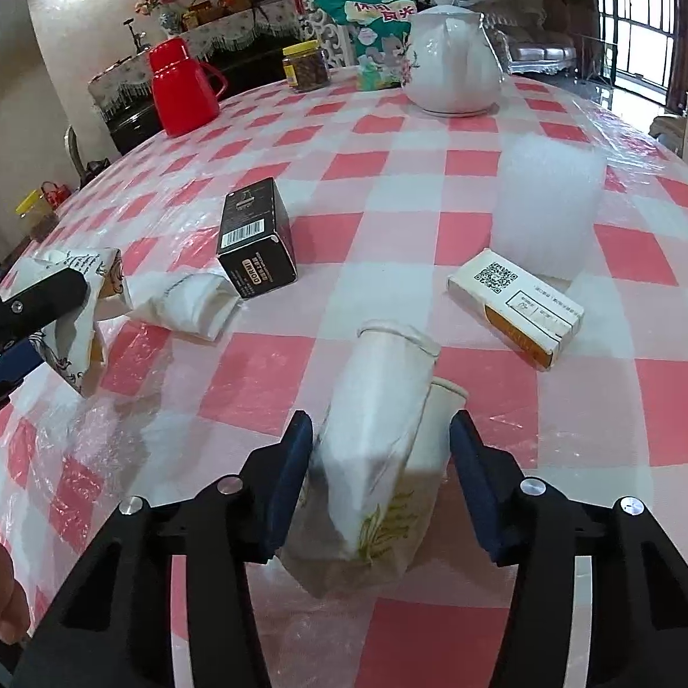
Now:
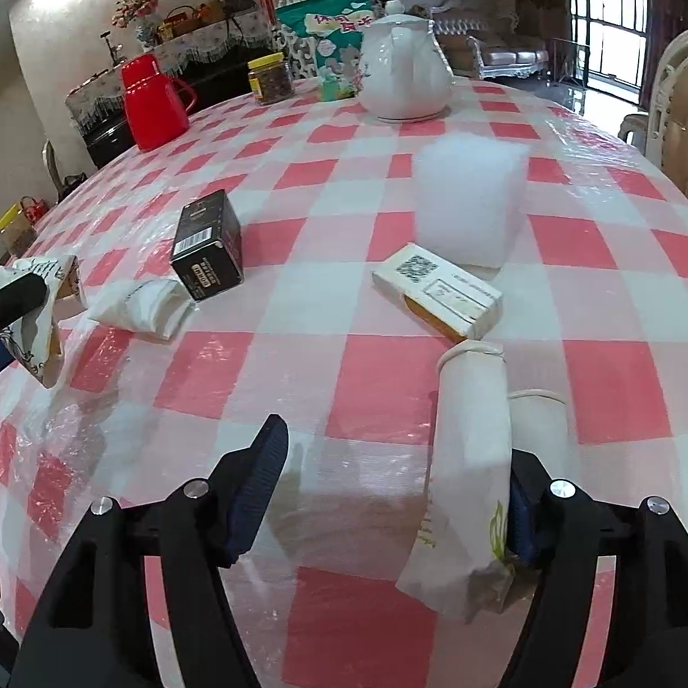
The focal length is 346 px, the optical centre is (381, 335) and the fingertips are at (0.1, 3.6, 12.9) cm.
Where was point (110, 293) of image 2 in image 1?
[144, 286]
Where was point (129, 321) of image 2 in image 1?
[168, 318]
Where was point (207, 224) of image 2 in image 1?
[257, 215]
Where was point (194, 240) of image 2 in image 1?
[244, 233]
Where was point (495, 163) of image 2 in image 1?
[578, 171]
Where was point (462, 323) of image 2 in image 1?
[549, 340]
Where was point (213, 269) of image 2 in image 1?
[265, 266]
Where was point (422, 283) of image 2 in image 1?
[504, 294]
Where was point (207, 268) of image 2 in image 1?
[259, 264]
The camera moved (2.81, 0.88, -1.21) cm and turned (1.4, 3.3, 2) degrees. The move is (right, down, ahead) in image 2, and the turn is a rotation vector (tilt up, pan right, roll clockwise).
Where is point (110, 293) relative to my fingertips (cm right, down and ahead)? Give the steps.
Match in image 1: (144, 286)
Lens distortion: too large to triangulate
Depth ≈ 20.6 cm
Right of the camera ≈ -21.0 cm
Down from the camera ≈ -3.2 cm
Offset = (right, down, depth) - fingertips = (-21.0, -3.2, 20.6) - (0.1, 3.6, 12.9) = (-21.1, -6.8, 7.7) cm
Would the fingertips close on that exact spot? no
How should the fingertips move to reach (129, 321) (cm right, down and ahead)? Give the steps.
Match in image 1: (168, 318)
Lens distortion: too large to triangulate
Depth ≈ 18.8 cm
Right of the camera ≈ -17.0 cm
Down from the camera ≈ -1.0 cm
Offset = (right, down, depth) - fingertips = (-17.0, -1.0, 18.8) - (0.1, 3.6, 12.9) = (-17.1, -4.6, 5.9) cm
Would the fingertips close on that exact spot? no
